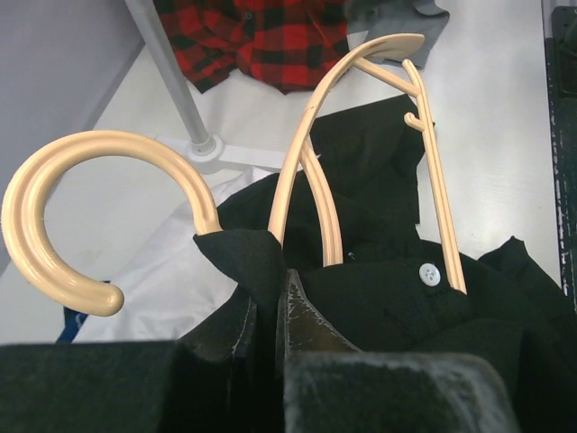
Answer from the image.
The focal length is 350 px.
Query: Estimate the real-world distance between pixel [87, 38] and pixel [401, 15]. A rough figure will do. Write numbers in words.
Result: five hundred forty-eight millimetres
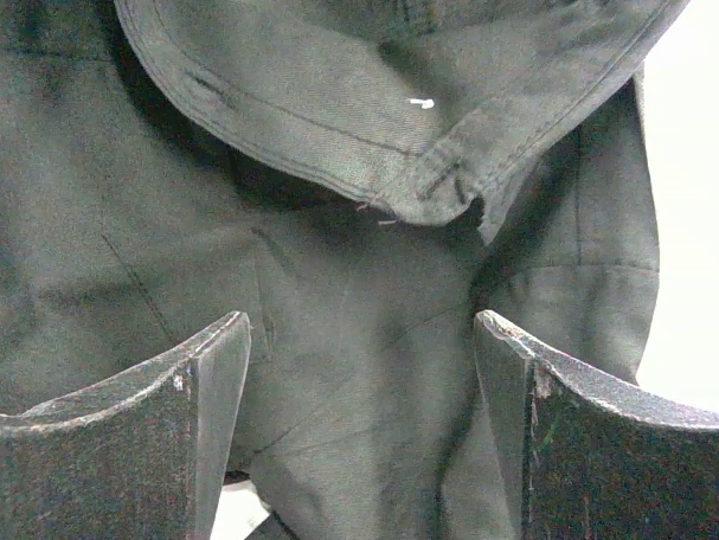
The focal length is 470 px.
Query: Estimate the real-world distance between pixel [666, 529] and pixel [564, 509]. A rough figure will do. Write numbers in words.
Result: twenty-five millimetres
